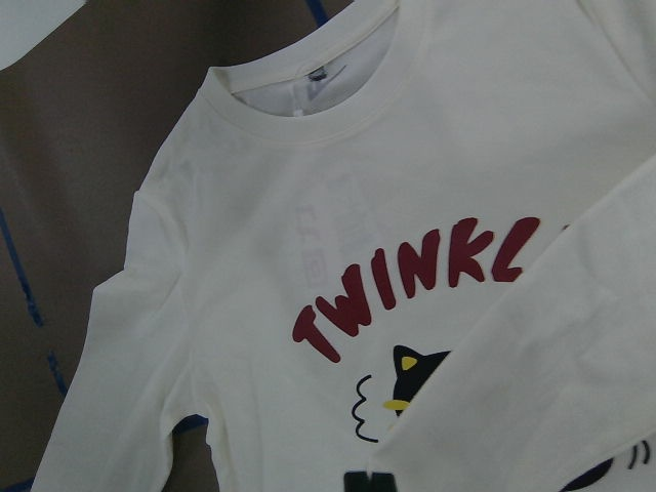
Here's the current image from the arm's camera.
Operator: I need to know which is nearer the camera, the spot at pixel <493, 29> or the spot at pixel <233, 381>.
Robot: The spot at pixel <493, 29>
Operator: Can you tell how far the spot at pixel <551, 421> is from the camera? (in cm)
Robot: About 24.1 cm
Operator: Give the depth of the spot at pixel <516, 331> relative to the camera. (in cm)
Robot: About 22.1 cm
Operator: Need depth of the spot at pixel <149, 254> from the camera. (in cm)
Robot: About 43.7 cm
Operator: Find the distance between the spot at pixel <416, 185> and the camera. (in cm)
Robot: About 35.1 cm
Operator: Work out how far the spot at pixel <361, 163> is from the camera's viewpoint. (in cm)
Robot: About 36.5 cm
